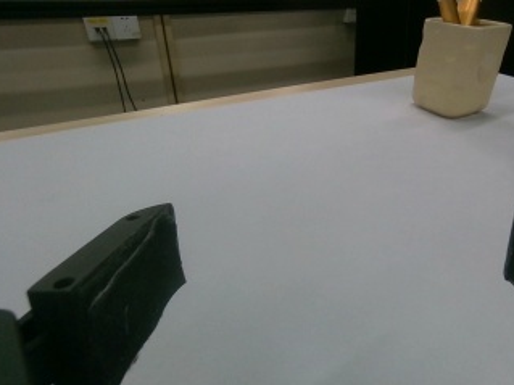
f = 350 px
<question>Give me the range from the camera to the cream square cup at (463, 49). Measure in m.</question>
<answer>0.397 meters</answer>
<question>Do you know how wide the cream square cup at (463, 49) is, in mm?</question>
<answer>97 millimeters</answer>
